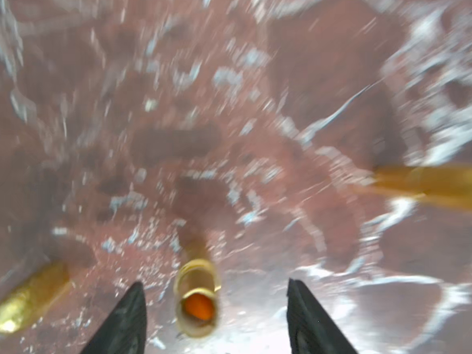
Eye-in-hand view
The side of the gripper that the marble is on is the left.
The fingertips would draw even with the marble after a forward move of 9.5 cm.
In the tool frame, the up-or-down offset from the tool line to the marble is 4.5 cm up.
